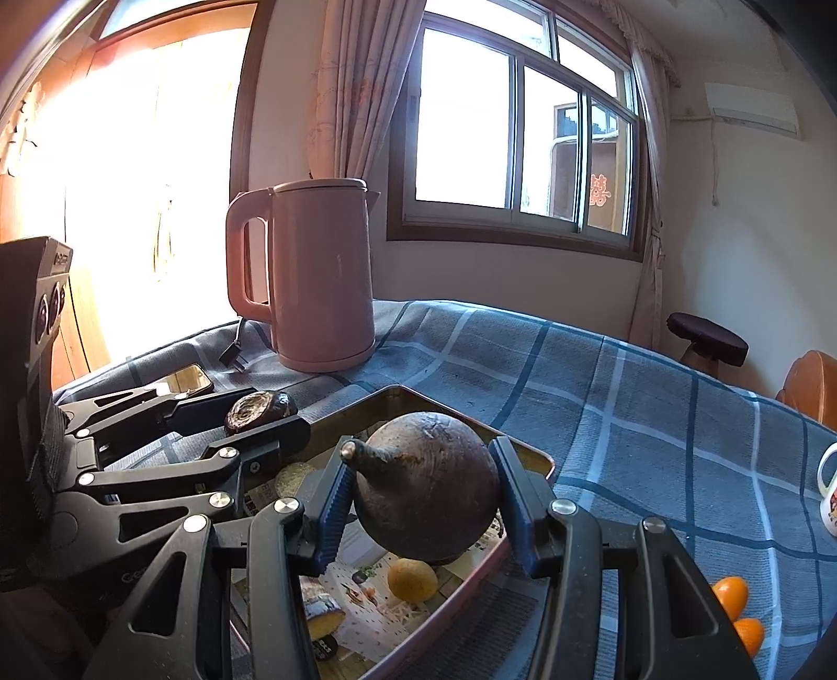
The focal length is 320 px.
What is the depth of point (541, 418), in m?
0.29
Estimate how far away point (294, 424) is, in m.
0.14
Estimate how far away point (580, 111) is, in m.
1.24
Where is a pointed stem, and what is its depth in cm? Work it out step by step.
Pixel: (372, 461)
Endpoints: (340, 452), (400, 475)
Span in pixels = sqrt((400 - 340)**2 + (475 - 452)**2) = 64 px
Real span ~ 1.8 cm
Depth = focal length * real span / span in pixels = 320 * 1.8 / 64 = 9.0 cm
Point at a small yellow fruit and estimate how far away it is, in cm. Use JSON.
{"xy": [412, 579], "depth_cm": 13.4}
